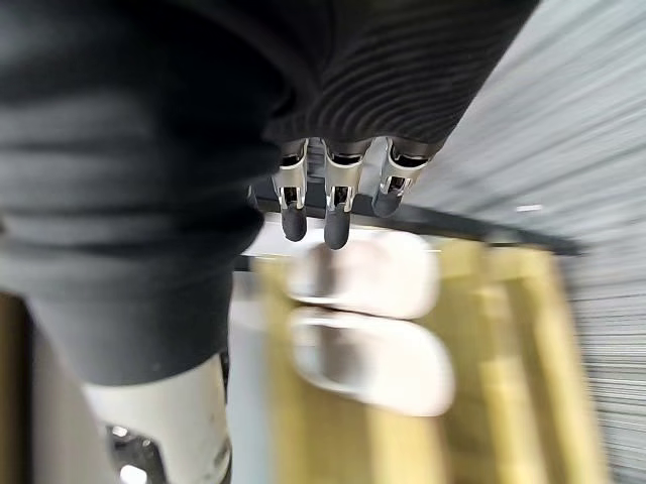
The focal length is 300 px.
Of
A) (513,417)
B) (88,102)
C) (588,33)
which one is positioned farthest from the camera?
(588,33)

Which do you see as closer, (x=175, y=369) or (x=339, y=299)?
(x=175, y=369)

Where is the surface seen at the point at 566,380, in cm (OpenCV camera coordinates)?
(40.1, 19.9, 48.1)

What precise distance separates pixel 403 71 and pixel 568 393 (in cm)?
62.0

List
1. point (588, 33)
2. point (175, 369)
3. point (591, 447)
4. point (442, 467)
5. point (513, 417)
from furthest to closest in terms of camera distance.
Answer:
point (588, 33)
point (591, 447)
point (513, 417)
point (442, 467)
point (175, 369)

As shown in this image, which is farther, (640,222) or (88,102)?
(640,222)

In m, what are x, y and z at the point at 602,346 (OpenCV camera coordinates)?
(0.495, 0.156, 0.518)

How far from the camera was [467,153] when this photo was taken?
0.747m

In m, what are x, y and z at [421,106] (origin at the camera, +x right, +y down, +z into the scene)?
(0.027, -0.037, 0.076)

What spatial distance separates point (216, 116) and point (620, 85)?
0.750 meters

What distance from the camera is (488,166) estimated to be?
70.1 centimetres

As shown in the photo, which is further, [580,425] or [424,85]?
[580,425]

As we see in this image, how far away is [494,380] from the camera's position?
40.4 cm

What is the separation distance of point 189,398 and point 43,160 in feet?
0.153

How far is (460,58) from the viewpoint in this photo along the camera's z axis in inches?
2.43

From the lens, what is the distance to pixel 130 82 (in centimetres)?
3.7

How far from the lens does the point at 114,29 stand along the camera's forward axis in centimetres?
3.3

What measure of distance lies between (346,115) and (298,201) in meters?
0.085

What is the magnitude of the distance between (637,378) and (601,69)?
1.738 ft

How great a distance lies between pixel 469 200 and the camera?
73.8cm

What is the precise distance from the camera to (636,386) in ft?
1.560

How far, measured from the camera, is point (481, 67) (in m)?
0.066

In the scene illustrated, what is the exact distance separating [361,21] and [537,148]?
2.430 feet
